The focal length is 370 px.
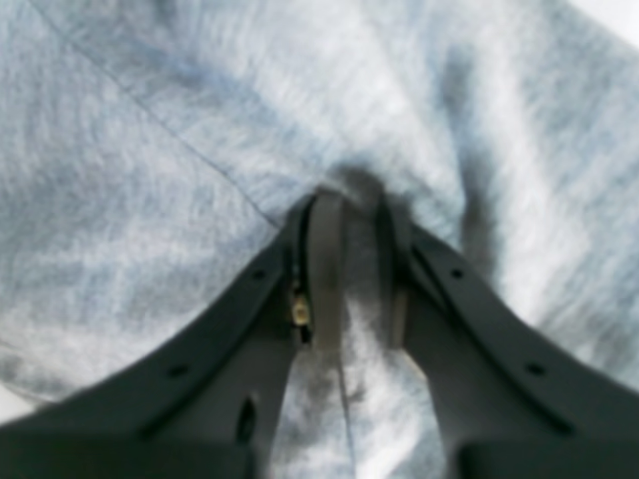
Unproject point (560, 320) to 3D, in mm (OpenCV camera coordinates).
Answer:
(72, 24, 102)

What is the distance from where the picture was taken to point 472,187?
0.099m

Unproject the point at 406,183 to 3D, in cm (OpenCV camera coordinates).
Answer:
(2.5, -1.6, 10.2)

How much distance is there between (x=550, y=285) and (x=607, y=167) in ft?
0.118

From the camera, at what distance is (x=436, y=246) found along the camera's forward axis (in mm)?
88

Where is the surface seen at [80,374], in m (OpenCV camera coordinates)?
(-0.078, 0.045, 0.130)

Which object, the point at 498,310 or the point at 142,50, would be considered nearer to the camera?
the point at 498,310

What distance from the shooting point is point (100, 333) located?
4.88 inches

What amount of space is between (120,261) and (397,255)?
0.087 metres

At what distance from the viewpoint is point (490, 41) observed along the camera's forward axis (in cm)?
9.0

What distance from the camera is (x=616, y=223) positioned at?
9.5 cm

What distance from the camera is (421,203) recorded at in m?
0.102

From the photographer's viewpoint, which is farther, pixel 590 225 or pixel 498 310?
pixel 590 225

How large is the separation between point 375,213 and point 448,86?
0.133ft

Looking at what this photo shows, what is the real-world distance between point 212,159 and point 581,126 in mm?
104

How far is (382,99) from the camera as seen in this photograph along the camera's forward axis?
0.099 meters

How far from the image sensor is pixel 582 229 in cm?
9.6

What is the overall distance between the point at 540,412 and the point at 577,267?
6.9 centimetres

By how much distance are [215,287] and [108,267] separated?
0.034 meters

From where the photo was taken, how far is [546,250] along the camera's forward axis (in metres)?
0.097
